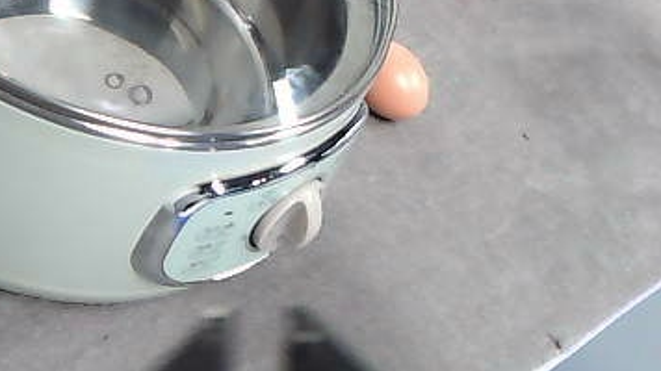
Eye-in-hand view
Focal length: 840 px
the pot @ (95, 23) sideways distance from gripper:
left 9.3 centimeters
